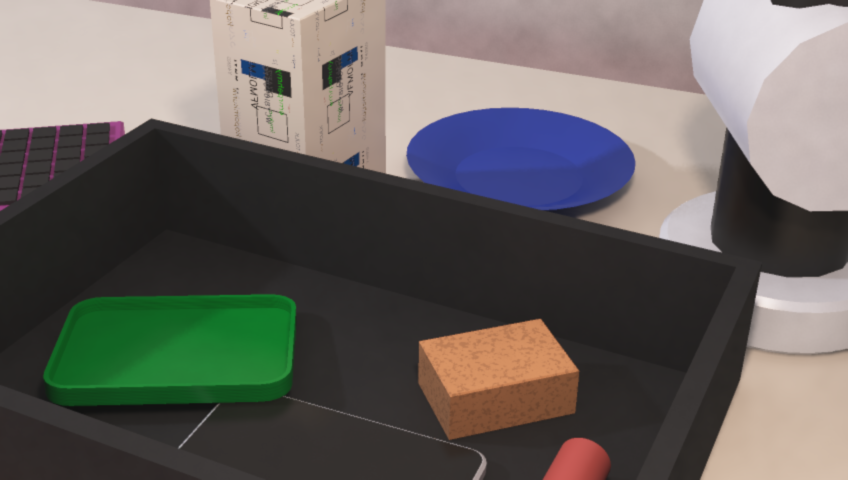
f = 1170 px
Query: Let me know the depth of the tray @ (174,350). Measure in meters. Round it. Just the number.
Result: 0.63
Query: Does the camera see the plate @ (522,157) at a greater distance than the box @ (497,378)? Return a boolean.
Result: True
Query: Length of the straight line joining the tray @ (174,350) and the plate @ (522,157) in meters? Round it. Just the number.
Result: 0.33
